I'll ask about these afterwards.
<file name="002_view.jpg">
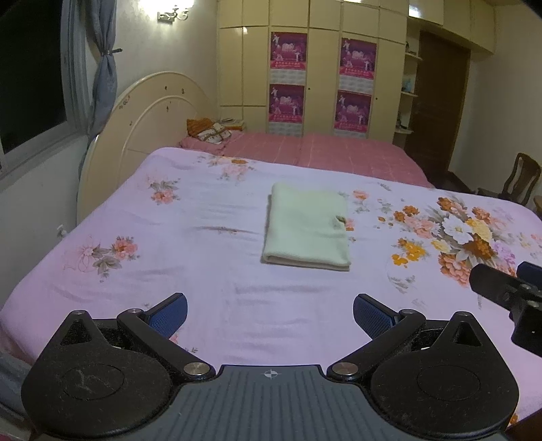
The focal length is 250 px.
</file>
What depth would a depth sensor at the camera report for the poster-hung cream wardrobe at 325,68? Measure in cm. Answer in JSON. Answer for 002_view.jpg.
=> {"estimate_cm": 222}
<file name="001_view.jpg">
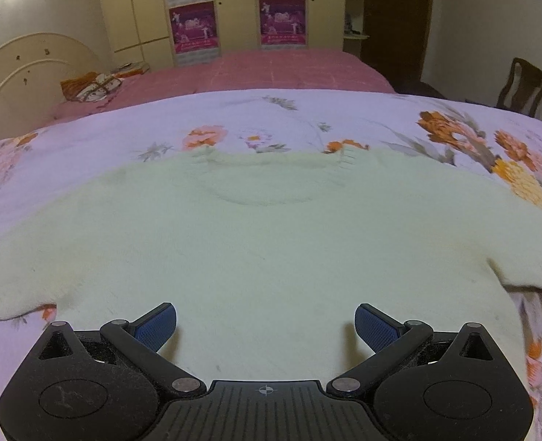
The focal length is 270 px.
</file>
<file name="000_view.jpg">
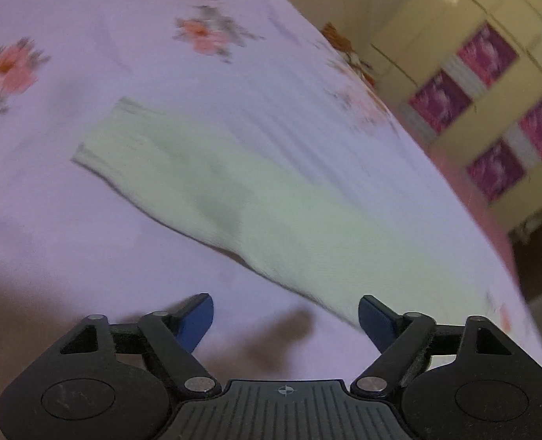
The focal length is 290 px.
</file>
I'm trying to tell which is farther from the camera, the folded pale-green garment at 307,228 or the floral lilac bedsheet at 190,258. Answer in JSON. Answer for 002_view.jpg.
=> {"estimate": "folded pale-green garment"}
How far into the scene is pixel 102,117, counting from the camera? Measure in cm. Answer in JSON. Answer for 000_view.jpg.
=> {"estimate_cm": 14}
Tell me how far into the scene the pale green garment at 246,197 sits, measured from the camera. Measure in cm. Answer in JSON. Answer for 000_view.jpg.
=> {"estimate_cm": 16}
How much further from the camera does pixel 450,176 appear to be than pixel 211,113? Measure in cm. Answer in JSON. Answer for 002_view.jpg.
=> {"estimate_cm": 71}
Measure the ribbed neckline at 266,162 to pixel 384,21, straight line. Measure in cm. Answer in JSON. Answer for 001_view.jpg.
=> {"estimate_cm": 307}
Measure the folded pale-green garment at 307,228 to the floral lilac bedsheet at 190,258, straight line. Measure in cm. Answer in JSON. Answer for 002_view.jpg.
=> {"estimate_cm": 27}
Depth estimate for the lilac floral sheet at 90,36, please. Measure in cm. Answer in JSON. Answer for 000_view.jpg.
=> {"estimate_cm": 16}
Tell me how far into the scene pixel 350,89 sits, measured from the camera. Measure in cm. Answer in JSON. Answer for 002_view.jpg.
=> {"estimate_cm": 233}
